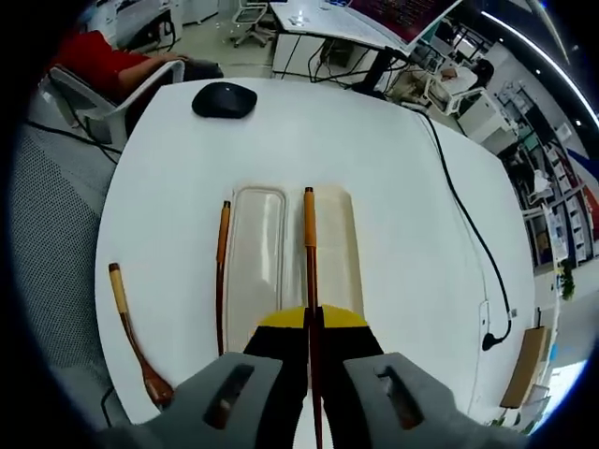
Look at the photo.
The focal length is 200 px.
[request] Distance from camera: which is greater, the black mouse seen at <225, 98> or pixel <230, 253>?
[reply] the black mouse seen at <225, 98>
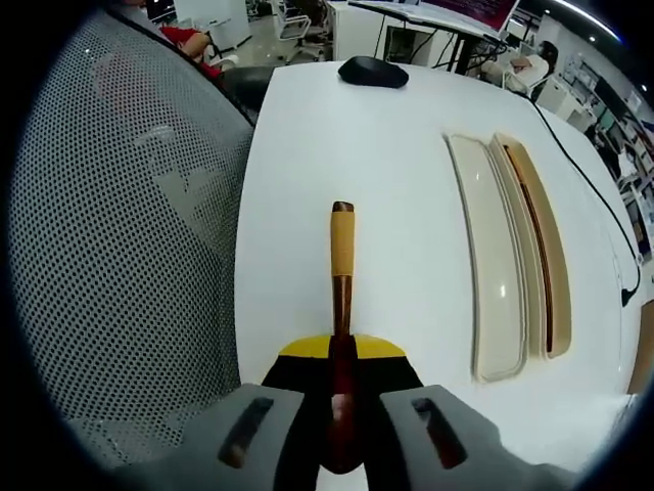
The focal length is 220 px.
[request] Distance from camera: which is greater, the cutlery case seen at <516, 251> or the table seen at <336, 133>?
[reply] the table
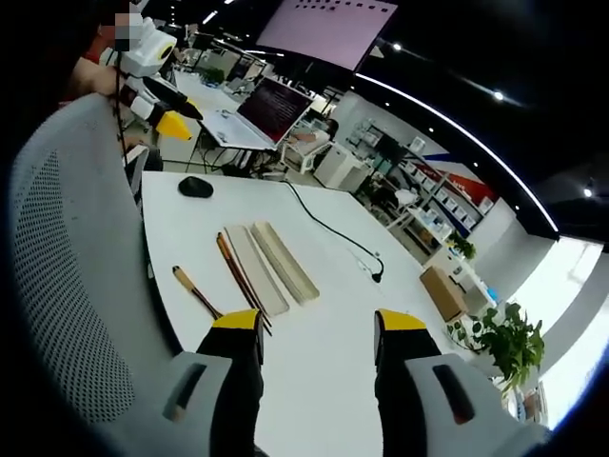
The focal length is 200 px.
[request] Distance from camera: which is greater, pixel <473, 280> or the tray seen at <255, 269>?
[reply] pixel <473, 280>
